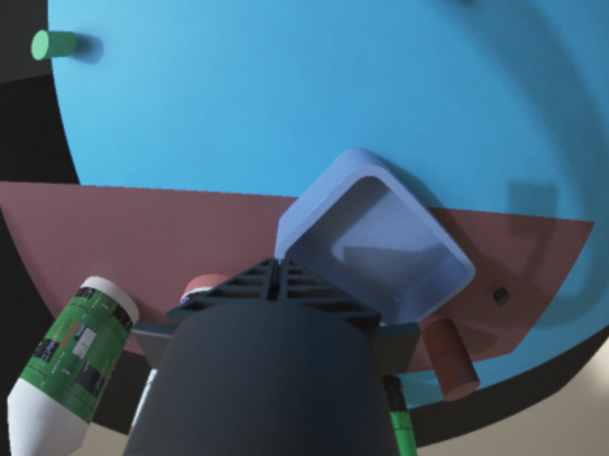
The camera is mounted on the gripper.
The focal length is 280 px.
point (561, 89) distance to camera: 12.6 centimetres
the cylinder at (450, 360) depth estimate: 20.4 centimetres
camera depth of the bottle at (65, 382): 12.6 centimetres
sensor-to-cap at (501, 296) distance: 21.9 centimetres
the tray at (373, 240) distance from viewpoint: 18.7 centimetres
